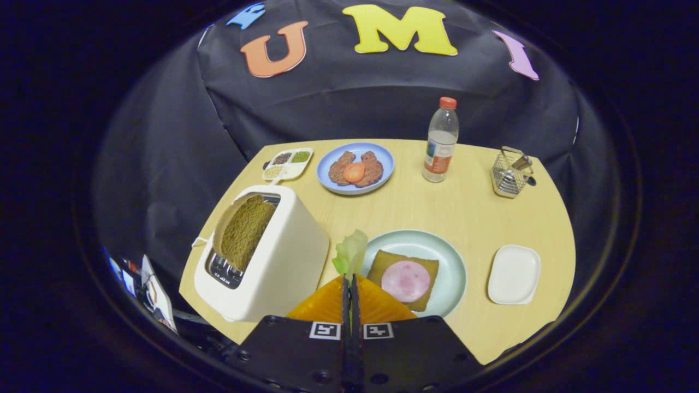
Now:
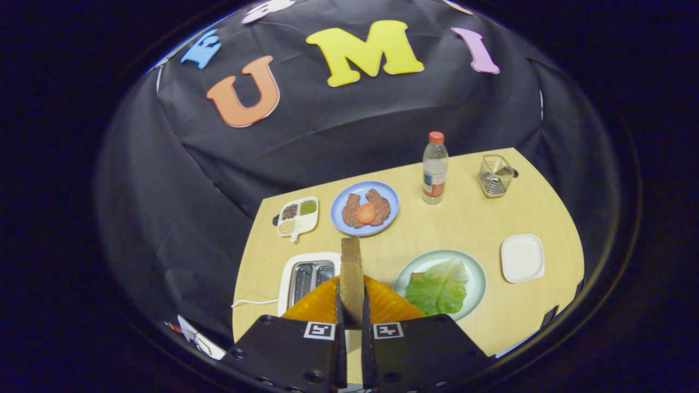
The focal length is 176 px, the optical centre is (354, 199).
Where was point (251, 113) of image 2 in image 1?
[275, 66]
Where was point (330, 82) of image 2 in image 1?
[357, 48]
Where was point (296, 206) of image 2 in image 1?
[290, 154]
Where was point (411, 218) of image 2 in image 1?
[401, 189]
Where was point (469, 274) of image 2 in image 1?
[448, 271]
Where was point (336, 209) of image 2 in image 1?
[325, 162]
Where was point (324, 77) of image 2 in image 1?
[352, 44]
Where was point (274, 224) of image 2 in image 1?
[263, 168]
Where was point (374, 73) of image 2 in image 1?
[404, 48]
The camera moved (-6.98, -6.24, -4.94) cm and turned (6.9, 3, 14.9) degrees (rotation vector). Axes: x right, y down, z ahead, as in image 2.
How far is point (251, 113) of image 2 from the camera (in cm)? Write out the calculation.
Match in image 1: (275, 66)
Lens distortion: too large to triangulate
Estimated depth ≈ 51.3 cm
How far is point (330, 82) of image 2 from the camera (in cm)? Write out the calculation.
Match in image 1: (357, 48)
Lens distortion: too large to triangulate
Estimated depth ≈ 47.5 cm
